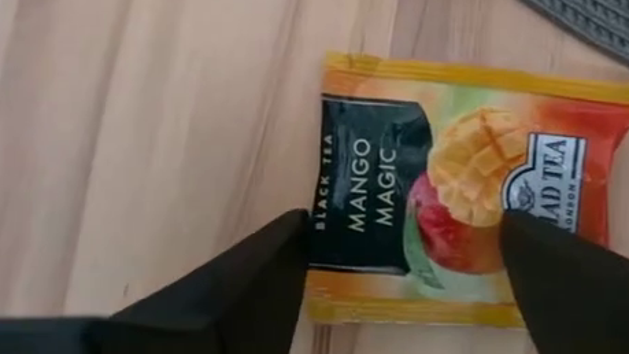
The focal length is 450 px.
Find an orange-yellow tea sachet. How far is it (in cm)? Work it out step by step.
Position in the image: (461, 143)
Edge pixels: (317, 186), (606, 210)
Apparent size = √((606 - 317)² + (210 - 186)²) = 290 px
Real size ≈ 5.9 cm
Depth = focal length · real size / apparent size = 450 · 5.9 / 290 = 9.2 cm
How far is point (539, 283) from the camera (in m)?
0.087
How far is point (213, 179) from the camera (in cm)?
9.0
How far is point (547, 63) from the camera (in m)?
0.098
